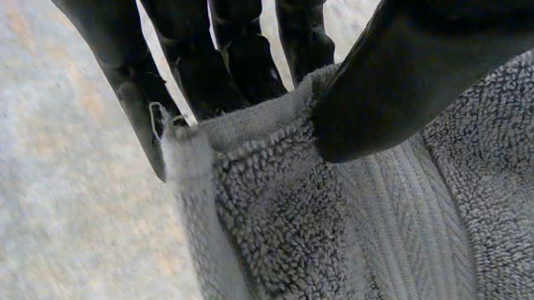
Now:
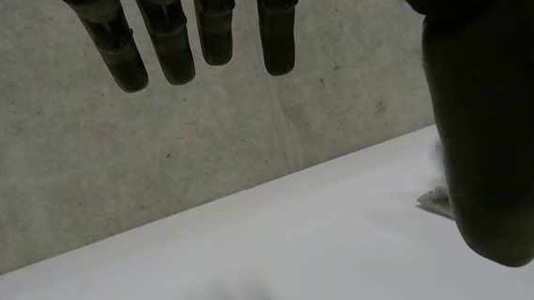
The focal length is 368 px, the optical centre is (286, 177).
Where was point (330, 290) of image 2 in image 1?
out of view
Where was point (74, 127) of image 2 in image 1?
[145, 251]
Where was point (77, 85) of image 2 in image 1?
[145, 211]
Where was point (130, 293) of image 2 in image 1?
out of view
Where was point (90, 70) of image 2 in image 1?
[154, 196]
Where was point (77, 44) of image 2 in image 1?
[141, 174]
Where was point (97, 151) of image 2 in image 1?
[169, 270]
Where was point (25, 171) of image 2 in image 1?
out of view
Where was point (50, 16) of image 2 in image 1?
[115, 154]
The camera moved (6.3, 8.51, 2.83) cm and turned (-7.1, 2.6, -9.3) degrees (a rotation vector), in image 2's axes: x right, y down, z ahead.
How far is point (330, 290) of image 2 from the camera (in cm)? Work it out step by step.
Match in image 1: out of view, so can't triangulate
Depth ≈ 26.6 cm
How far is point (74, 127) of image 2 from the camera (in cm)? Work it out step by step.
Match in image 1: (145, 251)
Lens distortion: small
With the camera's turn undone = (145, 251) rotated by (7.1, -2.6, 9.3) degrees = (121, 181)
Parallax in y = 181 - 127 = 54 px
Pixels from centre = 181 - 177 = 4 px
Depth = (focal length * move down - pixels from centre * move ahead) / parallax = (368 * 8.51 - 4 * 2.83) / 54 = (3131.68 - 11.32) / 54 = 3120.36 / 54 = 57.8 cm
